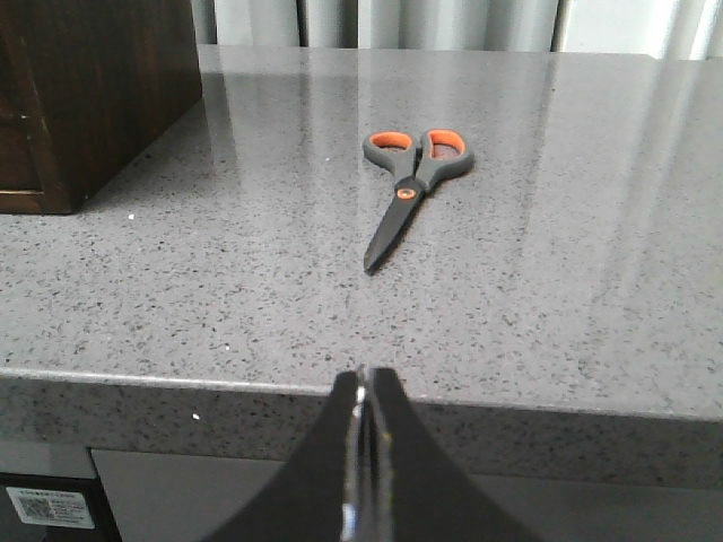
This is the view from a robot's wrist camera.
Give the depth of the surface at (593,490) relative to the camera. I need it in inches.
8.6 in
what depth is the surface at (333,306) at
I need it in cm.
25.0 cm
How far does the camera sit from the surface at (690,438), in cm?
20.2 cm
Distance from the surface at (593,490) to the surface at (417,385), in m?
0.083 m
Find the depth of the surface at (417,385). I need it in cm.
20.8 cm
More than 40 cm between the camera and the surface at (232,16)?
yep
